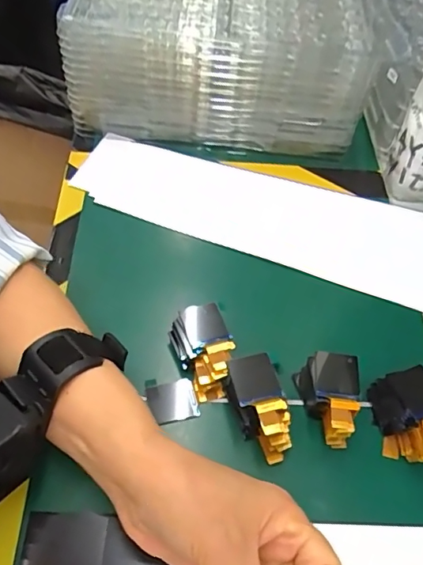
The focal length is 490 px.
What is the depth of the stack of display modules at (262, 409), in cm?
31.2
